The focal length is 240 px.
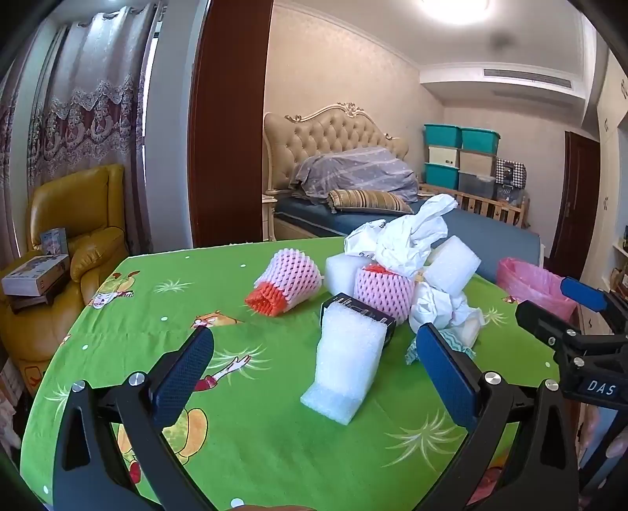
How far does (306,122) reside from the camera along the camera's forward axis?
6.647 ft

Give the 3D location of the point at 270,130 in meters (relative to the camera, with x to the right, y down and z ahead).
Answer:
(-0.385, -1.097, 1.821)

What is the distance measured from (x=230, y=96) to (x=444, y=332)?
89.8cm

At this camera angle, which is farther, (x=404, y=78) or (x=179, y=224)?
(x=404, y=78)

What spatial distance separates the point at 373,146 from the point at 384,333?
2.788 metres

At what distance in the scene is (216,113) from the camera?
0.666 m

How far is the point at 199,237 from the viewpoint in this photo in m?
0.791

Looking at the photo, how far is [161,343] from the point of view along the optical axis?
25.3cm

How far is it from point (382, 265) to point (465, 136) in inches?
139.53

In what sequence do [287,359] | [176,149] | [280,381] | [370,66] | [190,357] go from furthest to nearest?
[370,66]
[176,149]
[287,359]
[280,381]
[190,357]

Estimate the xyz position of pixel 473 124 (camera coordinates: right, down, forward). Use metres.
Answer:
(2.764, -2.392, 3.101)

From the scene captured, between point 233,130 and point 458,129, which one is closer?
point 233,130

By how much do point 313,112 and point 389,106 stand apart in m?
1.282

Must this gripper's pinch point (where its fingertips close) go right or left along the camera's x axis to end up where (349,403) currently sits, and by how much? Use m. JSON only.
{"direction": "right", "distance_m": 0.031}

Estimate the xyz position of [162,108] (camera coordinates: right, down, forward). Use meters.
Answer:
(-0.955, -0.938, 1.058)

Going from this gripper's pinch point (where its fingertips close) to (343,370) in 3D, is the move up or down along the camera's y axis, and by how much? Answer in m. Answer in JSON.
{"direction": "down", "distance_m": 0.059}

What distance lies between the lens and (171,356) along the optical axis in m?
0.076

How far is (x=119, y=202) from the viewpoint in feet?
3.778

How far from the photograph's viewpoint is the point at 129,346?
235mm

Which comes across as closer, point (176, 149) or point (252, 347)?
point (252, 347)

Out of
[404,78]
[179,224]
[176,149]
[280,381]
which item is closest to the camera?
[280,381]

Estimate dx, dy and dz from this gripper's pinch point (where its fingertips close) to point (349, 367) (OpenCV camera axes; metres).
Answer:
(0.028, 0.055, 0.058)

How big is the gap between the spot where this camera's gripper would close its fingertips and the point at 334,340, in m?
0.070

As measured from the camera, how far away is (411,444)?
0.506 ft

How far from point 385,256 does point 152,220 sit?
156.4cm

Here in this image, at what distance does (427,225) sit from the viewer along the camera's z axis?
264 millimetres

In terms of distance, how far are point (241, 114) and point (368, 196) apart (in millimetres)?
1027
